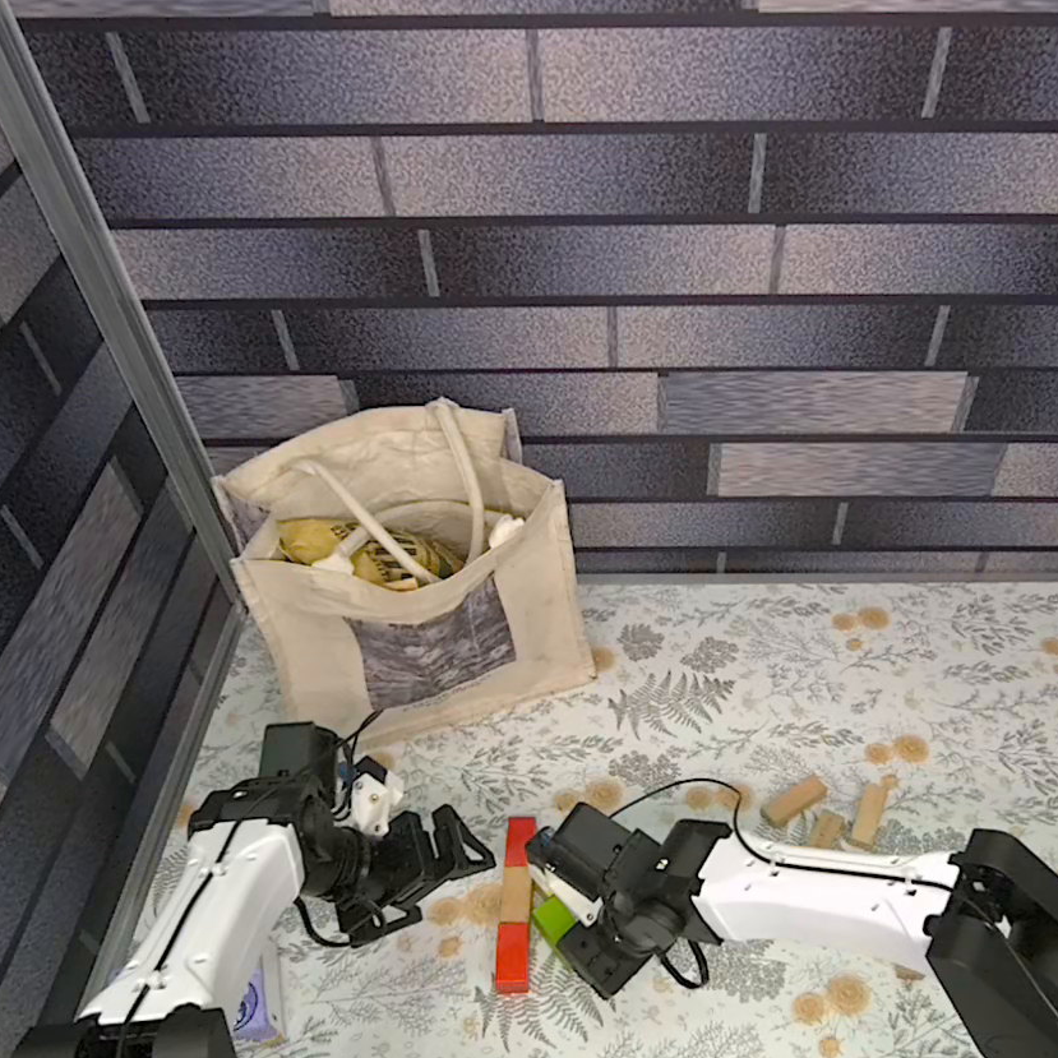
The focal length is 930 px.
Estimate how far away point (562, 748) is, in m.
1.07
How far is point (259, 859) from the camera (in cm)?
57.3
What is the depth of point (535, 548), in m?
0.93
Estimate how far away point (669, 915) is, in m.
0.65
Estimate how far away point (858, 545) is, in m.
1.24
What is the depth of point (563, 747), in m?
1.07
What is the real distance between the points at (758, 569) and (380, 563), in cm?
55.8
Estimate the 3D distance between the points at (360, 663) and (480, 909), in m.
0.28
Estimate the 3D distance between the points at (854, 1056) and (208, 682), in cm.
89.5
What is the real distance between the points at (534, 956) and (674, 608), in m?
0.49
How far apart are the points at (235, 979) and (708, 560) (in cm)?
87.4
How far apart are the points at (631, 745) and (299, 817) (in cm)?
49.6
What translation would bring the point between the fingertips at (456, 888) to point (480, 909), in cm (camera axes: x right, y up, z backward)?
0.8, -4.1, -8.5
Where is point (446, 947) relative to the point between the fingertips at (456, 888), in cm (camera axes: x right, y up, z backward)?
-2.2, -7.3, -6.0
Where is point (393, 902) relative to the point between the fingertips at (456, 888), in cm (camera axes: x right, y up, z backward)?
-3.3, 1.1, 9.2
